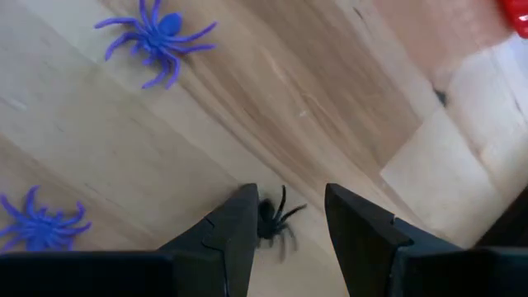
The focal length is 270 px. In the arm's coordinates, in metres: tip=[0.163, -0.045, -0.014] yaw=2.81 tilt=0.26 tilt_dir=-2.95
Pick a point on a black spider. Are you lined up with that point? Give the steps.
Black spider: pixel (276, 219)
Where the gripper would land: (289, 187)
Gap right in the picture ~ -0.006 m
Gap up in the picture ~ -0.015 m
Picture right, in the arm's axes = (cos(yaw), sin(yaw)) = (cos(2.81), sin(2.81)) = (-0.946, 0.326)
Picture up, in the arm's axes = (-sin(yaw), cos(yaw)) = (-0.326, -0.946)
Move = gap right * picture right + gap up * picture up = -0.006 * (-0.946, 0.326) + (-0.015) * (-0.326, -0.946) = (0.011, 0.012) m
Goal = tip + move = (0.163, -0.045) + (0.011, 0.012) = (0.174, -0.033) m
Length of the move = sqrt(0.011**2 + 0.012**2) = 0.016 m
Lined up (within 0.02 m)? 0.016 < 0.02, so yes
